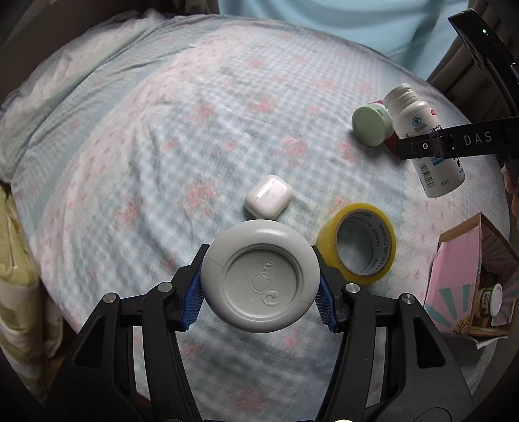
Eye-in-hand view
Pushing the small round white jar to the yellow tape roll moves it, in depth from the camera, farther
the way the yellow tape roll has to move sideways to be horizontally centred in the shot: left.
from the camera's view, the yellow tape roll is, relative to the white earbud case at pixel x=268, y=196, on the right.
